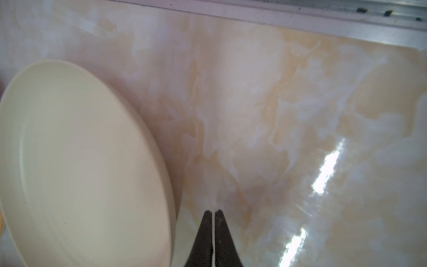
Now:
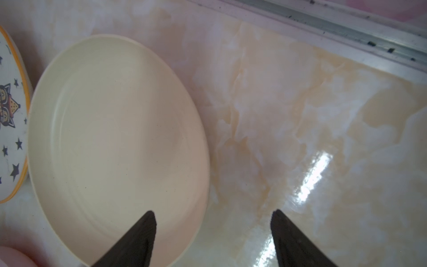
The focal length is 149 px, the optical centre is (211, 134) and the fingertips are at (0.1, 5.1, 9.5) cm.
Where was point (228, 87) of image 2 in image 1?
[187, 94]
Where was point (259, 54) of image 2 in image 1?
[216, 50]
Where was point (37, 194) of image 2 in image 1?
[13, 238]
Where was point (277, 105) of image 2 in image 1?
[245, 108]
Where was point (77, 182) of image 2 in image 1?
[57, 218]
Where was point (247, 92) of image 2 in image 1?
[209, 98]
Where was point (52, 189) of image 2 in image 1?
[33, 229]
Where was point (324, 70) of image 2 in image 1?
[296, 55]
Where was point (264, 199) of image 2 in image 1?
[248, 223]
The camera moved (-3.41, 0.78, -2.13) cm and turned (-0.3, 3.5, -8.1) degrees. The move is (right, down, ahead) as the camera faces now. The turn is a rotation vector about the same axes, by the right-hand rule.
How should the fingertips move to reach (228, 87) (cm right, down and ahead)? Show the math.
In image 1: (187, 94)
Lens distortion: small
Without the rotation = (187, 94) rotated by (0.3, -3.5, 8.1) degrees = (184, 89)
Disparity in x = 184 - 228 = -44 px
Pixels from centre = 184 - 211 = -27 px
Depth = (focal length × move right - pixels from centre × move ahead) / disparity = (149 × (-3.41) - (-27) × (-2.13)) / (-44) = (-508.09 - 57.51) / (-44) = -565.6 / (-44) = 12.9 cm
Right of the camera ≈ 1.5 cm
Down from the camera ≈ -3.8 cm
From the fingertips = (right, down, depth) - fingertips = (1.5, -3.8, 12.9) - (0.1, 5.1, 9.5) = (1.4, -8.9, 3.4) cm
Between the fingers? no
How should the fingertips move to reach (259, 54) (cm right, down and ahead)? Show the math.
In image 1: (216, 50)
Lens distortion: small
Without the rotation = (216, 50) rotated by (0.3, -3.5, 8.1) degrees = (219, 50)
Disparity in x = 219 - 259 = -40 px
Pixels from centre = 219 - 211 = 8 px
Depth = (focal length × move right - pixels from centre × move ahead) / disparity = (149 × (-3.41) - 8 × (-2.13)) / (-40) = (-508.09 - (-17.04)) / (-40) = -491.05 / (-40) = 12.3 cm
Right of the camera ≈ 3.9 cm
Down from the camera ≈ -6.1 cm
From the fingertips = (right, down, depth) - fingertips = (3.9, -6.1, 12.3) - (0.1, 5.1, 9.5) = (3.8, -11.2, 2.8) cm
Between the fingers? no
